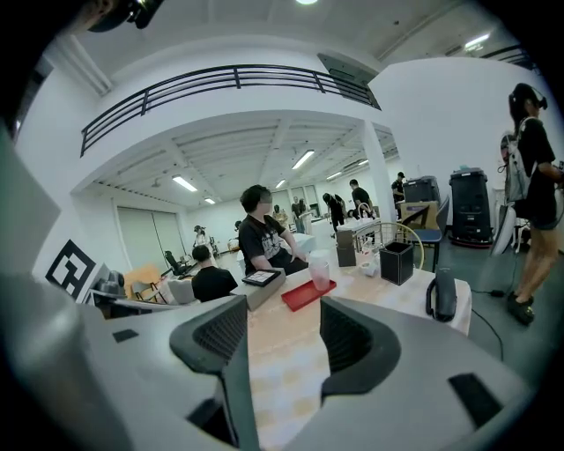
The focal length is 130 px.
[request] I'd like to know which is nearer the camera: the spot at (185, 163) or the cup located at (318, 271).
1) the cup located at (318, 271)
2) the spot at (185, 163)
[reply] 1
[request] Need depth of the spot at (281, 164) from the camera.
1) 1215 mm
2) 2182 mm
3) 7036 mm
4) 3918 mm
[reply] 4
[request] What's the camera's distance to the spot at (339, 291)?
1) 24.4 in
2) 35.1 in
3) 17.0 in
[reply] 3
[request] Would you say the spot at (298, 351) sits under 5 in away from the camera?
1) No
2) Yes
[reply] 1
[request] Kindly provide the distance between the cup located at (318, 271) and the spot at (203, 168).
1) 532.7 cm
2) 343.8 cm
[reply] 2
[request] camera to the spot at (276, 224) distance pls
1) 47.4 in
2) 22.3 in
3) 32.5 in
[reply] 1
